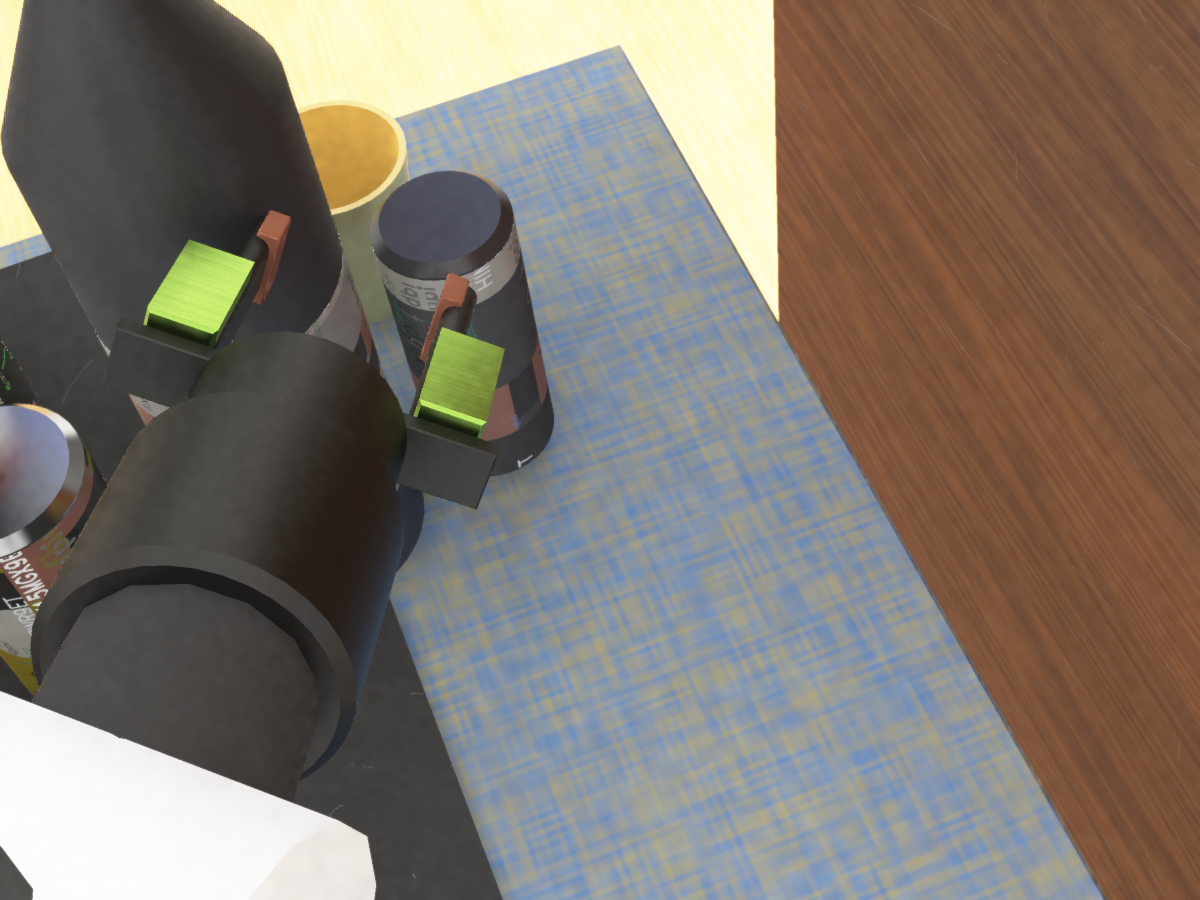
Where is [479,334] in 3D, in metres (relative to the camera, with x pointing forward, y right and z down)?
(0.636, -0.045, -0.043)

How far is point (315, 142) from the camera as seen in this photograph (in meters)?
0.74

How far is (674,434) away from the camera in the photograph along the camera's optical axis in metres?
0.72

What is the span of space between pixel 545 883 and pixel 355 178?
0.33m

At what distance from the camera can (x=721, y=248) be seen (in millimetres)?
775

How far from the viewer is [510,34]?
1810 mm

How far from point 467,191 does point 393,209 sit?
0.03 m

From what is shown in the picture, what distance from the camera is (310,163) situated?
21.35 inches

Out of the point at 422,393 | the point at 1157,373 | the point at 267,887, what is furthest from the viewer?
the point at 1157,373

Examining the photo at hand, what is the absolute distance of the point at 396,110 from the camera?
176.0cm

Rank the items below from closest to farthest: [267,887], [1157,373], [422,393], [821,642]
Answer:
[267,887]
[422,393]
[1157,373]
[821,642]

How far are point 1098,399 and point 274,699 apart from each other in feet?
1.40

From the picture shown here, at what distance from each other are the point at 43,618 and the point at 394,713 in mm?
302

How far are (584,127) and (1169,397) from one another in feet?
1.09

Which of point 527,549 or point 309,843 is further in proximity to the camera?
point 527,549

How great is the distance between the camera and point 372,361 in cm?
61.8

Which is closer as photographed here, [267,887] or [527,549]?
[267,887]

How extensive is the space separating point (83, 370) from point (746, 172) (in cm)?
99.9

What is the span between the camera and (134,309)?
0.53 meters

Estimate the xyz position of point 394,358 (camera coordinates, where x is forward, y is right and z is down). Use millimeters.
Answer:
(756, -91, -41)

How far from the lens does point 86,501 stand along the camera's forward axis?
1.925 ft

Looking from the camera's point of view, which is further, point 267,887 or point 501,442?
point 501,442

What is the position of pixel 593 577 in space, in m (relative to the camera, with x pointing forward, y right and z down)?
(0.682, -0.003, 0.051)
